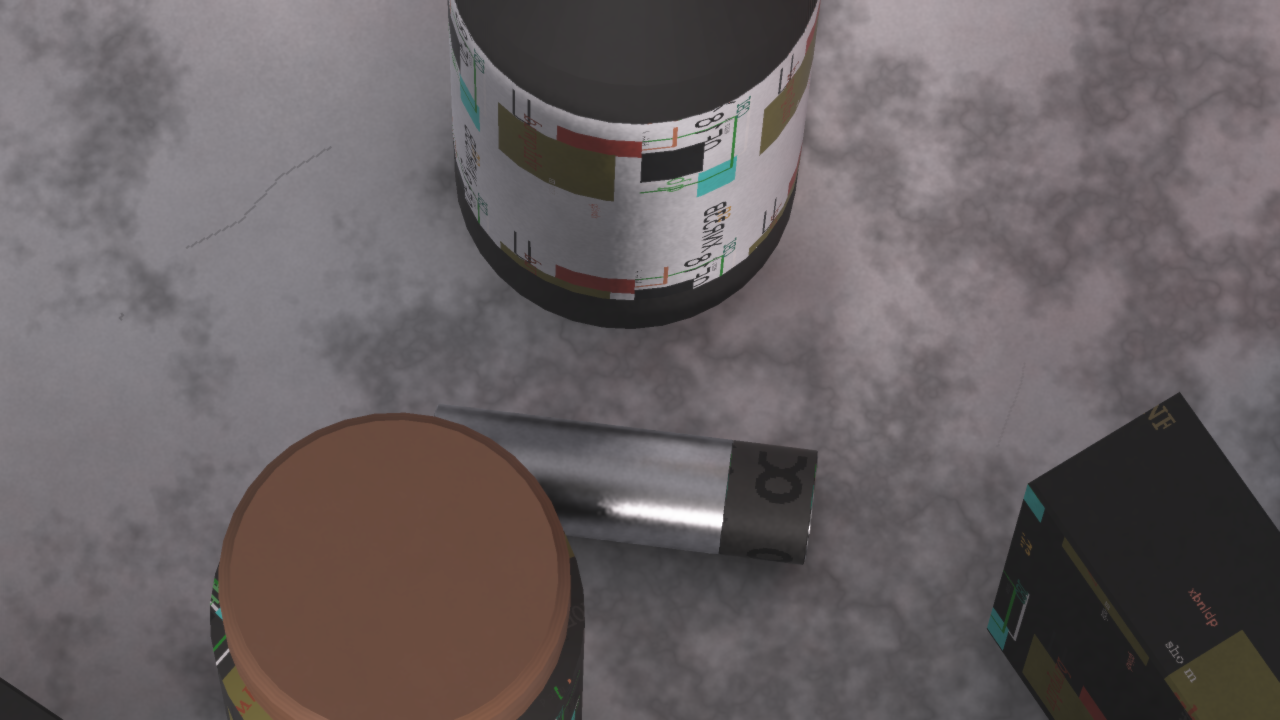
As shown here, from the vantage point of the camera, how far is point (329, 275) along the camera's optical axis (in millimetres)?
923

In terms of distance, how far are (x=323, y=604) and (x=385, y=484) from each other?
0.02m

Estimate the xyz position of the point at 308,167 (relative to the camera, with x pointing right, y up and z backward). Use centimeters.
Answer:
(-6.2, 3.6, -93.0)

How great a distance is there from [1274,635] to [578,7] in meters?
0.15

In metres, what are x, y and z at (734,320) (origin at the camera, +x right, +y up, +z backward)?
(0.018, 0.007, -0.921)

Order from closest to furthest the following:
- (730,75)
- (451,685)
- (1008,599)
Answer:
(451,685) → (730,75) → (1008,599)

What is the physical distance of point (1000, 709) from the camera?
895 millimetres

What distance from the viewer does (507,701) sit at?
2.536 feet

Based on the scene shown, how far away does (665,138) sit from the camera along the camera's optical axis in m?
0.84

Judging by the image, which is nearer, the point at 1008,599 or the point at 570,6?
the point at 570,6

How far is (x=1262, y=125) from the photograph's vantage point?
0.94 m

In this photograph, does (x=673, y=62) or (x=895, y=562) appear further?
(x=895, y=562)

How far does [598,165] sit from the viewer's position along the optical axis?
0.85 meters

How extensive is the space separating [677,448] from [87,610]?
0.11 metres

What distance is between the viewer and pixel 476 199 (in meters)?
0.90

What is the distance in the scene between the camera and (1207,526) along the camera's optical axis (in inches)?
32.37

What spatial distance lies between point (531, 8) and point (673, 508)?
0.379 ft

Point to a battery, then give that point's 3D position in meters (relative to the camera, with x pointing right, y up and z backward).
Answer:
(661, 484), at (0.004, -0.022, -0.888)
